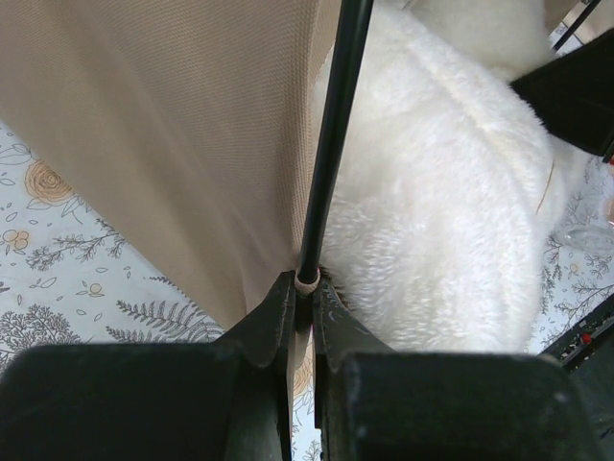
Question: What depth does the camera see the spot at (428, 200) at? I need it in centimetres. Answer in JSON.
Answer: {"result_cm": 13.2}

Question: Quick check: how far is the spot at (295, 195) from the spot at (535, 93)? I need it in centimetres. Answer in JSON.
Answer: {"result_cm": 19.5}

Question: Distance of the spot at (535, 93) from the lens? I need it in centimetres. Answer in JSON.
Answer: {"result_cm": 23.1}

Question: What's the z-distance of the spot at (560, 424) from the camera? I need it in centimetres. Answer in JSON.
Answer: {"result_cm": 3.0}

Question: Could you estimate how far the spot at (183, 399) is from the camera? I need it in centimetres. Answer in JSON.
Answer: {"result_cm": 3.7}

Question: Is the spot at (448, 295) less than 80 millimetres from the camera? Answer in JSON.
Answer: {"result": false}

